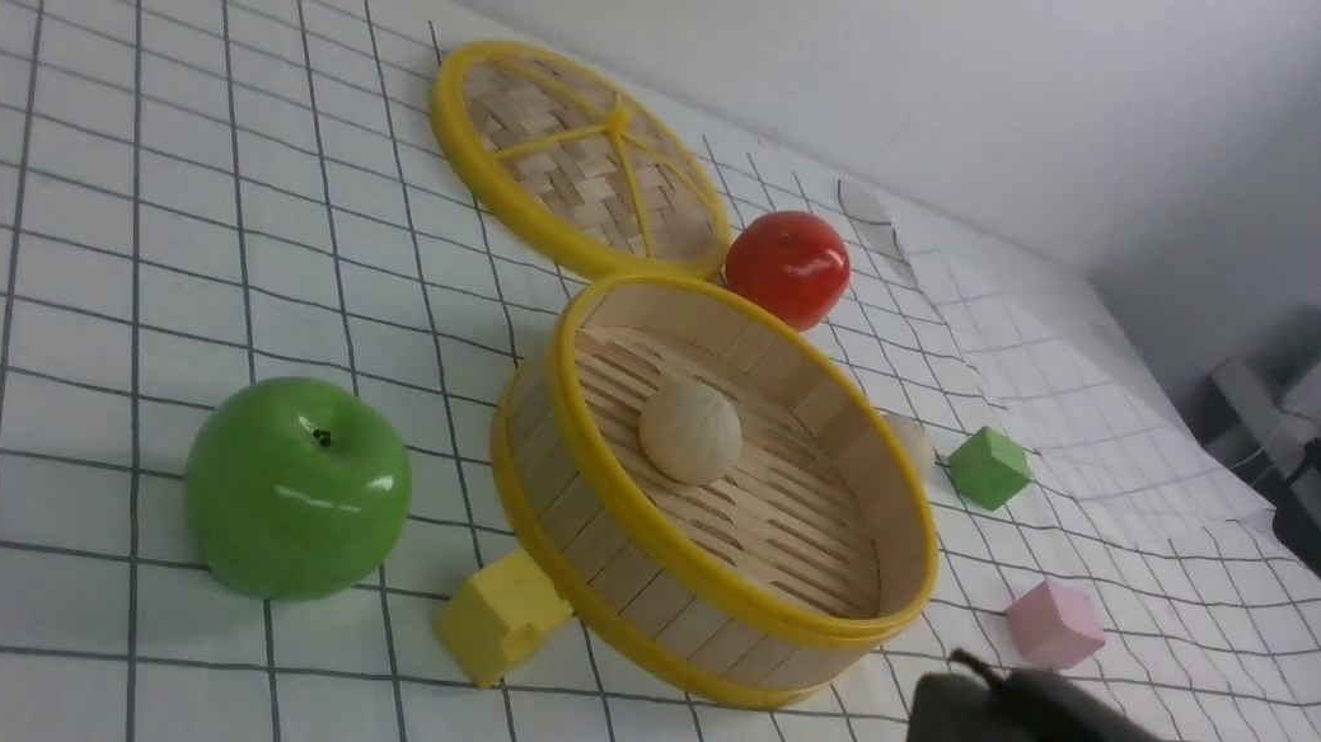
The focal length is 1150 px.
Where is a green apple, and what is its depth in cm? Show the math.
Pixel: (299, 459)
Opposite edges: (184, 489), (410, 489)
Apparent size = 410 - 184 = 226 px
True size ~ 7.8 cm
Depth = focal length * true size / apparent size = 1150 * 7.8 / 226 = 39.7 cm
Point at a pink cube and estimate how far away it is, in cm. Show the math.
Pixel: (1057, 627)
Opposite edges: (1035, 587), (1073, 664)
Apparent size = sqrt((1073 - 1035)**2 + (664 - 587)**2) = 86 px
True size ~ 5.2 cm
Depth = focal length * true size / apparent size = 1150 * 5.2 / 86 = 69.5 cm
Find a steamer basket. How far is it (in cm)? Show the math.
Pixel: (694, 560)
Opposite edges: (549, 349), (875, 644)
Apparent size = sqrt((875 - 549)**2 + (644 - 349)**2) = 440 px
True size ~ 19.2 cm
Depth = focal length * true size / apparent size = 1150 * 19.2 / 440 = 50.2 cm
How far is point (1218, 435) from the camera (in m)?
1.295
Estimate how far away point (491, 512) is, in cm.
51.8
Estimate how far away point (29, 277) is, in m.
0.468
